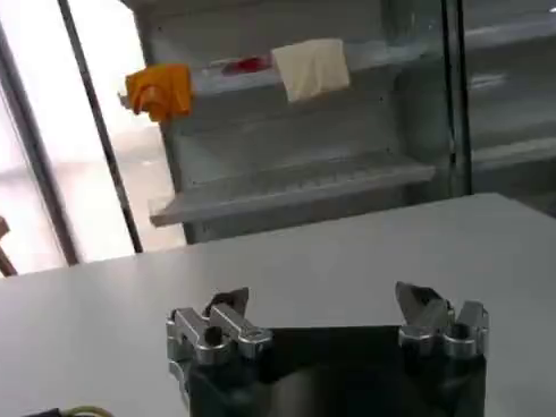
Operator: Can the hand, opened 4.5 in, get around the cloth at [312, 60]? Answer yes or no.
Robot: No
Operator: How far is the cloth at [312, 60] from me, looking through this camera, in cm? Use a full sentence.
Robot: The distance from the camera to the cloth at [312, 60] is 108.5 cm.
